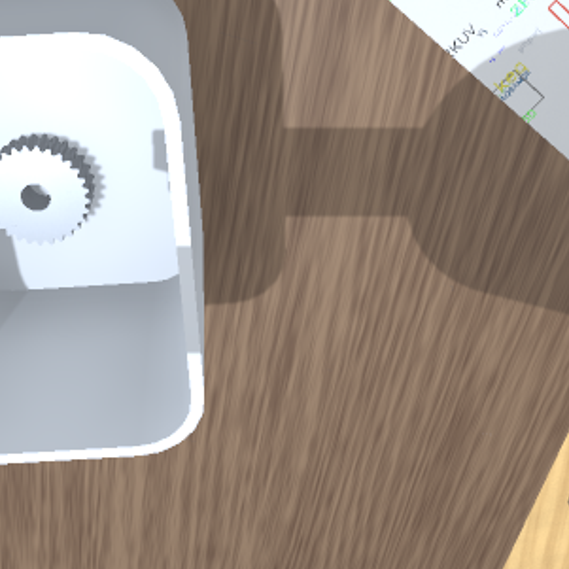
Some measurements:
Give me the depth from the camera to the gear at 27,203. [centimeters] 21.5
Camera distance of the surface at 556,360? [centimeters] 28.7
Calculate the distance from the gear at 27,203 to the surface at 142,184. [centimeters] 3.8
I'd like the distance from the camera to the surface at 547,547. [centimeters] 34.6
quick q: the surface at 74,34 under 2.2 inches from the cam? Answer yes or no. no
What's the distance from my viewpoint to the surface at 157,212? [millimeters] 233
